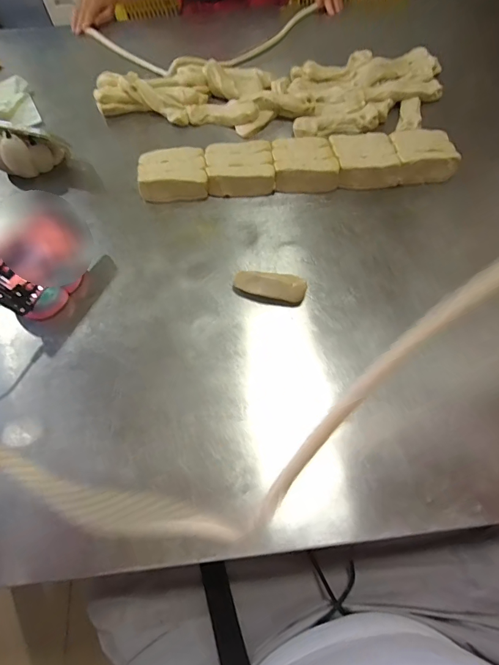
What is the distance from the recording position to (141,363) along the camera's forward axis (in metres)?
0.525

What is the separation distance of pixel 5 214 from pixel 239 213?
350 millimetres

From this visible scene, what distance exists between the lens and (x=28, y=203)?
0.550 metres

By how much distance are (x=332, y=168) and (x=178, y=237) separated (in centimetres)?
28.7

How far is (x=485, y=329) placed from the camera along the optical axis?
528mm

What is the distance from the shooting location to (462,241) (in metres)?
0.598

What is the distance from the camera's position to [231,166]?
25.76 inches

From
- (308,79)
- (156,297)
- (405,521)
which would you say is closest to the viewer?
(405,521)

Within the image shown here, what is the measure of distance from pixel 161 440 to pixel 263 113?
0.646 meters

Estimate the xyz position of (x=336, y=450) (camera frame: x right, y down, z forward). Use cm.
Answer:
(10.7, 14.6, 47.1)

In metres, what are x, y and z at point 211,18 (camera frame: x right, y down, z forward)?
(-0.108, -0.887, 1.074)

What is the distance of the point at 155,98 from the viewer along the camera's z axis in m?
0.759

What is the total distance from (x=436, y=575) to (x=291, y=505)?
189mm

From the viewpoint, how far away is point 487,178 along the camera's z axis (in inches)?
25.15

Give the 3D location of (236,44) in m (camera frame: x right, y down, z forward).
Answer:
(-0.035, -0.814, 1.077)

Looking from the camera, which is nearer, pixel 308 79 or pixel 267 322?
pixel 267 322

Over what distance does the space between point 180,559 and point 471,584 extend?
1.107 feet

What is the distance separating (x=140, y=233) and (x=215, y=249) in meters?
0.132

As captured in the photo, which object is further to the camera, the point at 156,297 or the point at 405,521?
the point at 156,297

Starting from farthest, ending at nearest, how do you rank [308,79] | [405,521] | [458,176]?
1. [308,79]
2. [458,176]
3. [405,521]

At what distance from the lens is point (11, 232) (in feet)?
1.793

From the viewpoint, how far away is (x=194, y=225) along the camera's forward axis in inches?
25.38

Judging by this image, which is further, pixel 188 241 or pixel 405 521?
pixel 188 241
